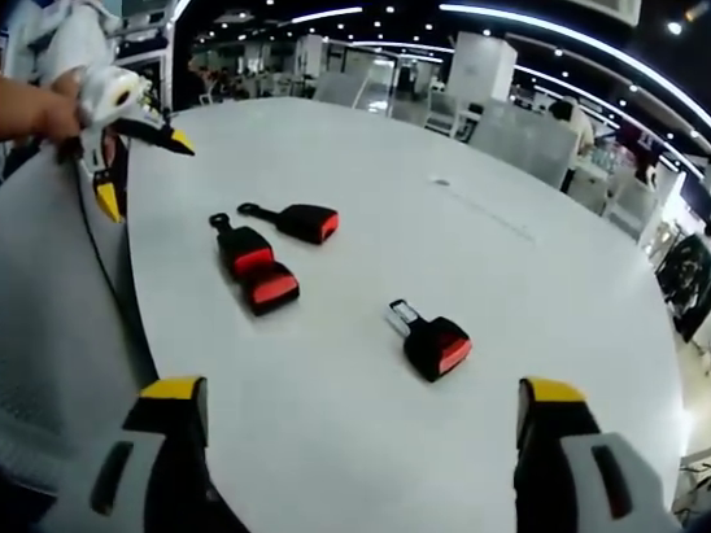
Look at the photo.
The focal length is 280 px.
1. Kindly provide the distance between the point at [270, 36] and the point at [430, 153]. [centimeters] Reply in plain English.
The straight-line distance between the point at [270, 36] and the point at [430, 153] is 636.6 centimeters.
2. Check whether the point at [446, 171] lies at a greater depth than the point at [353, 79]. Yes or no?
no
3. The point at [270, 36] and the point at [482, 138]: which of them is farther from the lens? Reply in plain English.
Out of the point at [270, 36] and the point at [482, 138], the one further from the camera is the point at [270, 36].
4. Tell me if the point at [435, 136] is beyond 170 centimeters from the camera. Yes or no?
no
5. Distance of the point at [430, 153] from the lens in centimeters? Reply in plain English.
The camera depth at the point at [430, 153] is 78.7 centimeters.
